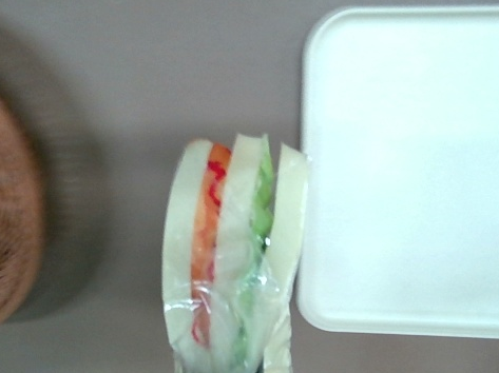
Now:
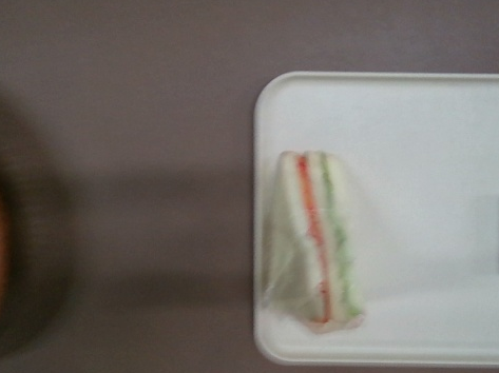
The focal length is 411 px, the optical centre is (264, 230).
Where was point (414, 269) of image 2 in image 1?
[474, 234]
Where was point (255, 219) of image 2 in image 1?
hidden
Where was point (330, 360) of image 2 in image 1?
[377, 329]
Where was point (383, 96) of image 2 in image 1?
[452, 36]
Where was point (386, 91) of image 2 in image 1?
[456, 30]
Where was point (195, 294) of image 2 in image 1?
hidden
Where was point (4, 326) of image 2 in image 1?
[44, 285]
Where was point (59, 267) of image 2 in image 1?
[96, 227]
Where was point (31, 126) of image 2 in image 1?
[62, 77]
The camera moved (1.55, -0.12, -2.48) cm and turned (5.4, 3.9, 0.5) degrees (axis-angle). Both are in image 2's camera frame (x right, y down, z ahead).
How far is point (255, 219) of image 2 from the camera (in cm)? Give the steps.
Same point in image 1: hidden, so can't triangulate
Depth ~ 37.0 cm
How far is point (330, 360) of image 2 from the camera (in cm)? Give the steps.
Same point in image 1: (377, 329)
Lens distortion: small
With the camera's turn undone = (377, 329) rotated by (-5.4, -3.9, -0.5) degrees = (351, 368)
Shift in x = 351 - 330 = 21 px
Pixels from centre = 351 - 264 = 87 px
Depth = (focal length * move right - pixels from centre * move ahead) / shift = (411 * 1.55 - 87 * (-2.48)) / 21 = (637.05 - (-215.76)) / 21 = 852.81 / 21 = 40.6 cm
